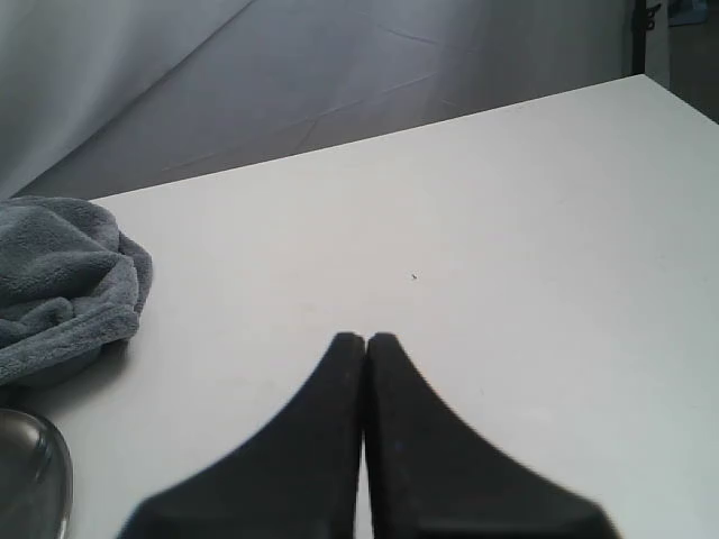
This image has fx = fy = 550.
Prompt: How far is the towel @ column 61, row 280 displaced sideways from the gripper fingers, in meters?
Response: left 0.242 meters

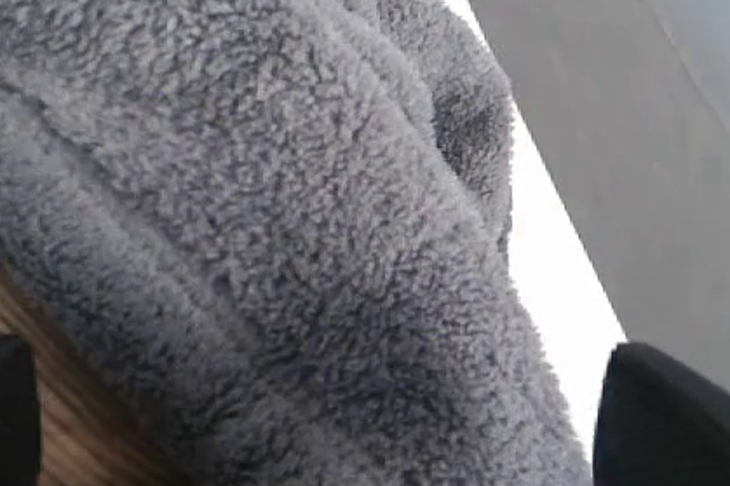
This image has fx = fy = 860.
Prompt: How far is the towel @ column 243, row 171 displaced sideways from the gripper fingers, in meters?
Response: left 0.012 meters

